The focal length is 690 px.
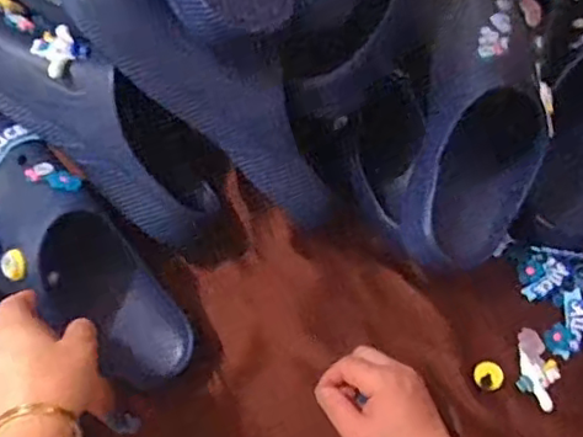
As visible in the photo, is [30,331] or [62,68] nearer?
[30,331]

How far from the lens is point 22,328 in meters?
0.474

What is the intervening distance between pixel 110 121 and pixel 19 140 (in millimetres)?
79

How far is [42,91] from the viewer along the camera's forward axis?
61.4 centimetres

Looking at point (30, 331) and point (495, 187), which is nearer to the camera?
point (30, 331)

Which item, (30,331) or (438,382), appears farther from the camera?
(438,382)

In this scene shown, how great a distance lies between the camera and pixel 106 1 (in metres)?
0.540

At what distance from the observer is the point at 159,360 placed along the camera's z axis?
60.0 cm

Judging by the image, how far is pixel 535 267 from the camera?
62.8cm

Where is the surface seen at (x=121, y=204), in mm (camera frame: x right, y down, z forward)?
(-149, -11, 631)

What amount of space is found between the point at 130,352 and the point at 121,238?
0.099 meters

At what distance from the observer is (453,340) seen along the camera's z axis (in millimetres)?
606

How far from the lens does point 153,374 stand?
60.0cm

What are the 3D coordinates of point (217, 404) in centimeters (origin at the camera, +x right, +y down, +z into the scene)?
(-6.4, 16.1, 59.5)

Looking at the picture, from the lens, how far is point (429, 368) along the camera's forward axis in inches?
23.57

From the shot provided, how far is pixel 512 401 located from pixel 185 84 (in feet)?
1.257

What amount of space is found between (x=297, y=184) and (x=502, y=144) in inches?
7.32

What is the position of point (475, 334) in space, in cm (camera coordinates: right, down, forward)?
(16.6, 10.4, 60.7)

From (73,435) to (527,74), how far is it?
1.472 ft

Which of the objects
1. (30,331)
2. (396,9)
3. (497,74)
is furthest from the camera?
(396,9)

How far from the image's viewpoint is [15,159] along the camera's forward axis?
605mm

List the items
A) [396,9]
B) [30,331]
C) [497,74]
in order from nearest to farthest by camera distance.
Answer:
[30,331]
[497,74]
[396,9]

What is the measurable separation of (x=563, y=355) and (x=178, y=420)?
1.118 ft
